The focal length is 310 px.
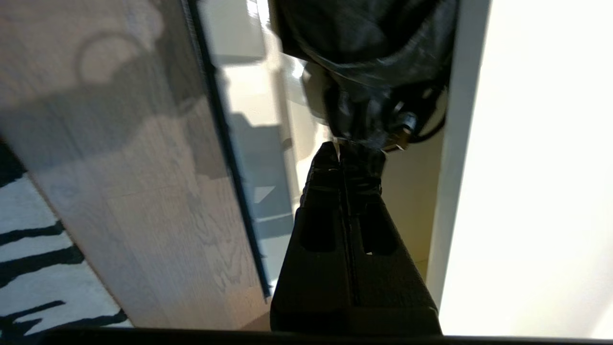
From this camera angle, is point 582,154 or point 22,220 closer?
point 582,154

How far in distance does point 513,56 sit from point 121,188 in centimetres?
59.4

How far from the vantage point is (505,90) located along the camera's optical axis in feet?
0.430

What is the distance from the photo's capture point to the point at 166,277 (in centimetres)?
65.7

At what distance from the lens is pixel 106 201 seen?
54.7 centimetres

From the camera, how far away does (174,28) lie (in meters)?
0.451

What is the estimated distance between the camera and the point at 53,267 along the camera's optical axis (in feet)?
1.879

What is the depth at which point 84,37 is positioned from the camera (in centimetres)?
42.9

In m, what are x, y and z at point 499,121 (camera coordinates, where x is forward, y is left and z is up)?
(0.139, -0.088, 0.024)

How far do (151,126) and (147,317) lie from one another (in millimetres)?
455

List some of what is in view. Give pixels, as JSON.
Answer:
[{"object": "harder knob", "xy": [407, 125]}]

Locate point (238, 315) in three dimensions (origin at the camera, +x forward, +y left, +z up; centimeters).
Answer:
(76.2, 17.1, -35.0)

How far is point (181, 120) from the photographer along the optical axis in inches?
20.28

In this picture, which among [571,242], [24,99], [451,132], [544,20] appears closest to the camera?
[544,20]

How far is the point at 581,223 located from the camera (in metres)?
0.196

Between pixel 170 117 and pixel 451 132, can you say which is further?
pixel 170 117

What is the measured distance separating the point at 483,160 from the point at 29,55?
0.567 metres

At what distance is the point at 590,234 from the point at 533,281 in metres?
0.049
